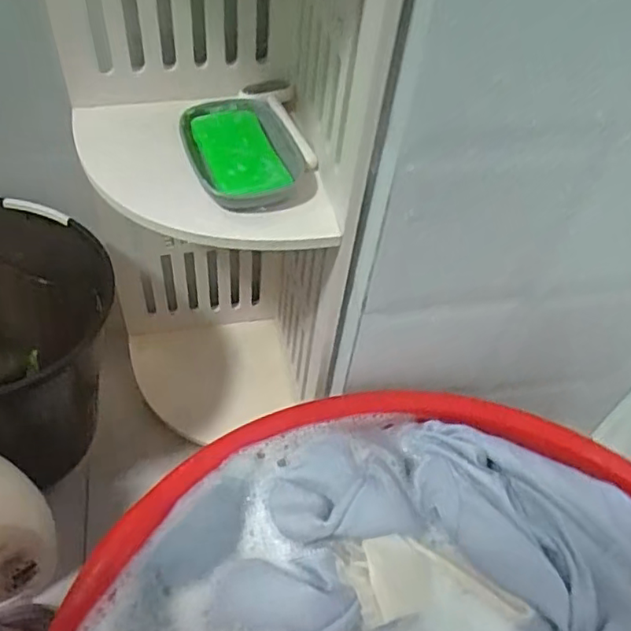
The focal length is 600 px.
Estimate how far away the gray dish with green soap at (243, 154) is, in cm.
48.3
